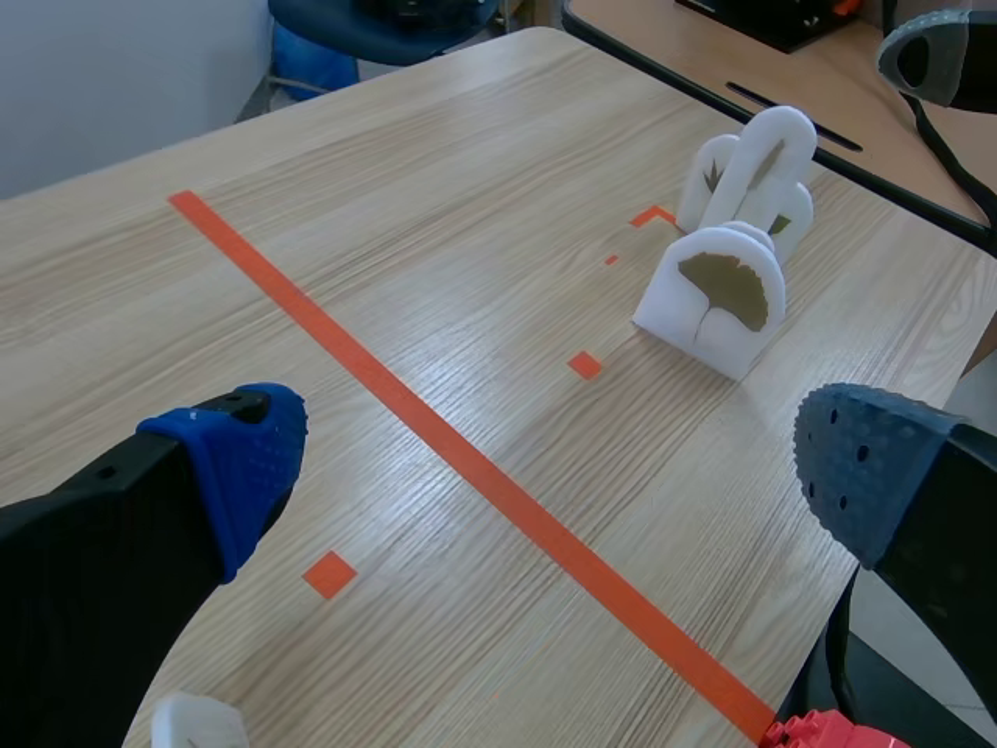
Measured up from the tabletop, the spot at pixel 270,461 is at 229 millimetres.
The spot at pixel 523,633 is 0 millimetres above the tabletop.
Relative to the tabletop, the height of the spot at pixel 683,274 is 57 millimetres.
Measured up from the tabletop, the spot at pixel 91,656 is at 240 millimetres.
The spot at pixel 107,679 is 236 millimetres above the tabletop.
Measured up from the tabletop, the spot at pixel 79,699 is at 239 millimetres.
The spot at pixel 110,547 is 245 millimetres above the tabletop.
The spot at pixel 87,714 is 237 millimetres above the tabletop.
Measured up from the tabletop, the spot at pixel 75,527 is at 251 millimetres.
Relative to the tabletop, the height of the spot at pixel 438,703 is 0 millimetres.
